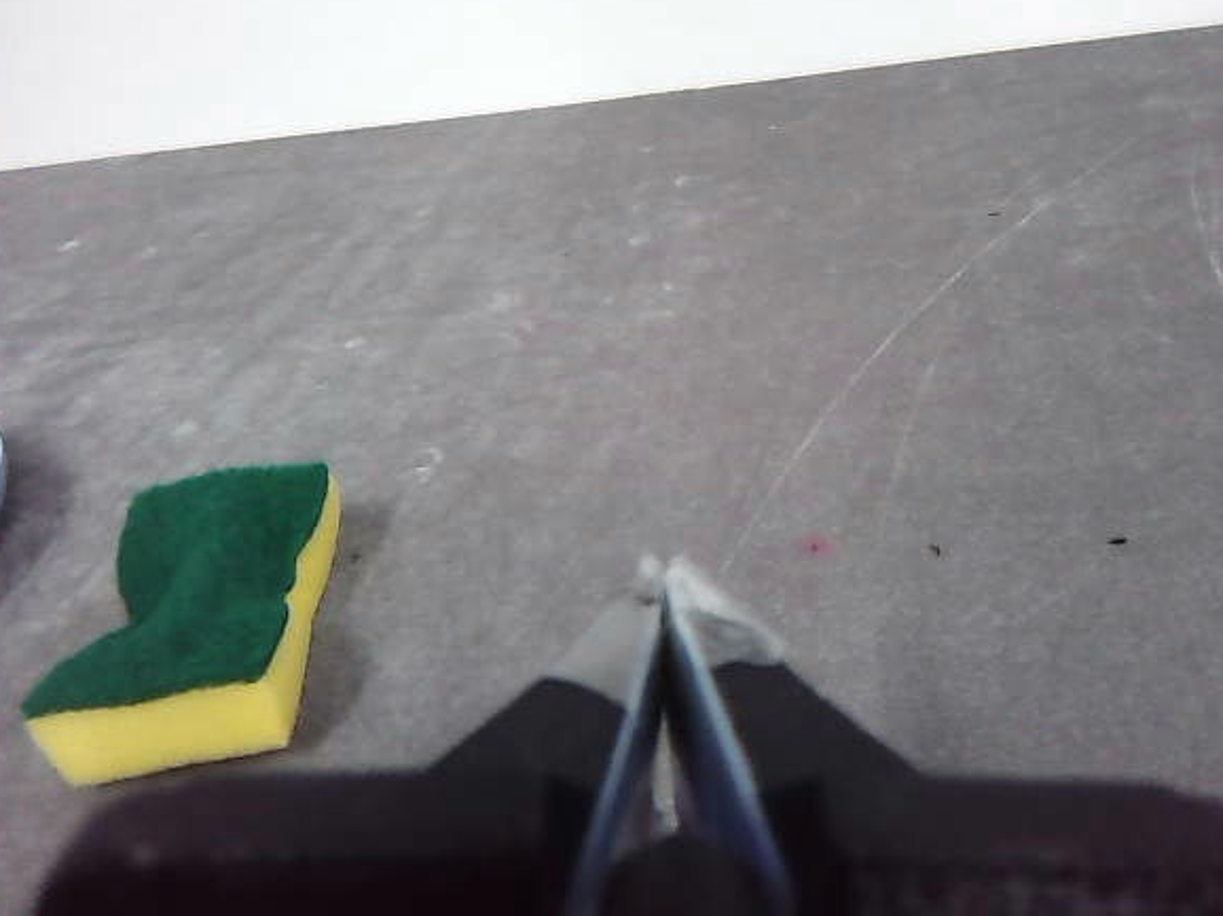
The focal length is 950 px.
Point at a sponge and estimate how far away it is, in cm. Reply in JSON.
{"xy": [197, 614], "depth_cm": 27.2}
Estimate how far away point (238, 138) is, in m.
0.822
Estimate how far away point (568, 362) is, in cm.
42.7
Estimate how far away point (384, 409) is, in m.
0.418
